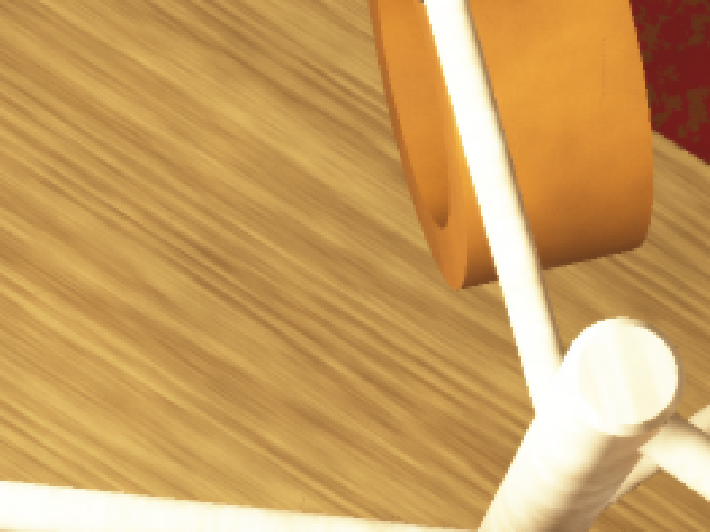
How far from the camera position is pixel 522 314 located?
1.939 feet

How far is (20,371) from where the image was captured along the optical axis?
3.223 ft

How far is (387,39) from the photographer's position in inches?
28.41

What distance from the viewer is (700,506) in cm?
98.0

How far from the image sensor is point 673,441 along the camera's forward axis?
1.704ft
